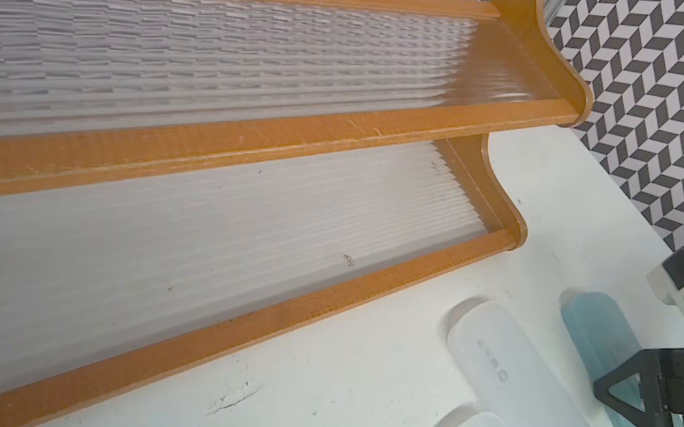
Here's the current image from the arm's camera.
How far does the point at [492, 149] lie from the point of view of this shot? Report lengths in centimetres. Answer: Roughly 57.9 cm.
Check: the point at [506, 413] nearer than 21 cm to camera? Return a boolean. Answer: False
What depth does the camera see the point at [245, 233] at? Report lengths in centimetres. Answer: 37.5 cm or so.
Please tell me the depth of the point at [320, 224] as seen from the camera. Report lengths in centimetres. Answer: About 40.6 cm.
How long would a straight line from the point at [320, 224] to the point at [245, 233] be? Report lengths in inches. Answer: 2.6 in or so.
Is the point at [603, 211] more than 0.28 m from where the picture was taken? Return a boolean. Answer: True
